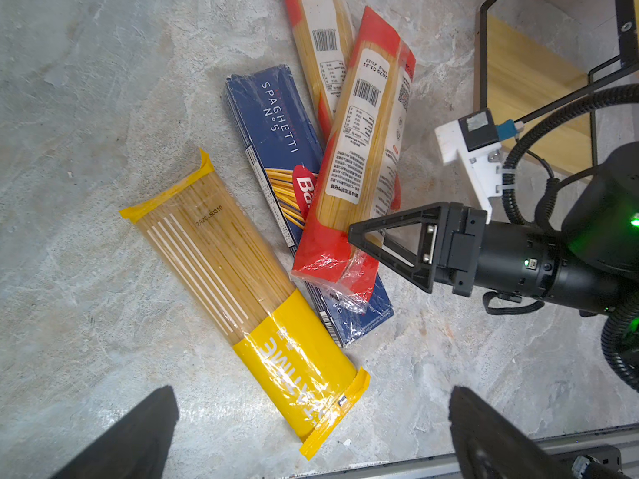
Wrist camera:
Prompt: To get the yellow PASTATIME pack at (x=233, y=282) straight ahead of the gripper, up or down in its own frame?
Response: down

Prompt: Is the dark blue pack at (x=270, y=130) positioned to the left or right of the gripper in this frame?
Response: left

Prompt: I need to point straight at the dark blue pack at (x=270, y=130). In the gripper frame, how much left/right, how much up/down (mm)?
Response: 44 mm left and 42 mm up

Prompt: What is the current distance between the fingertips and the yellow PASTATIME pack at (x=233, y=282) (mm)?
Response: 182 mm

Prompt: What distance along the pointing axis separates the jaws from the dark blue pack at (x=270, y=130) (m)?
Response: 0.229 m

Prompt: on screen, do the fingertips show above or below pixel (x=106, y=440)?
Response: above

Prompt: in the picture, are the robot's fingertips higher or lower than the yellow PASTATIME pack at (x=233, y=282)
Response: lower

